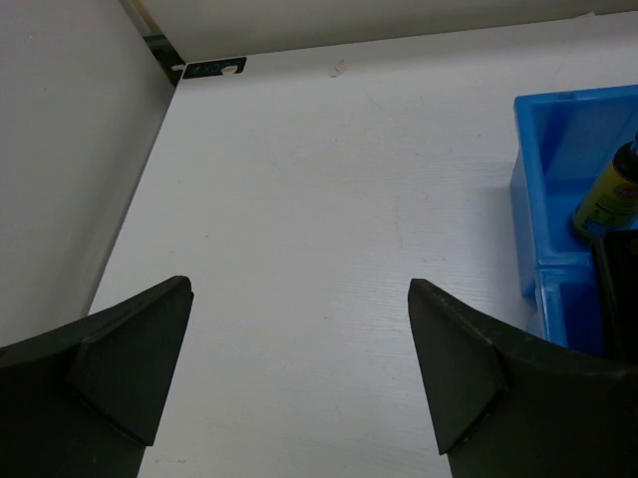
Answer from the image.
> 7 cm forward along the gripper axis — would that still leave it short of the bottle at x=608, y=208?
yep
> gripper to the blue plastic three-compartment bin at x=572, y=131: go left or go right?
right
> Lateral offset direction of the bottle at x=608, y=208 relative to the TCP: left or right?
right
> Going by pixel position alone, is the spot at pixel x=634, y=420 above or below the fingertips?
below
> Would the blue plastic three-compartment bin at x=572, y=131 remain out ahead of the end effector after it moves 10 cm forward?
yep
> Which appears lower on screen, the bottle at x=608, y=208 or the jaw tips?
the jaw tips
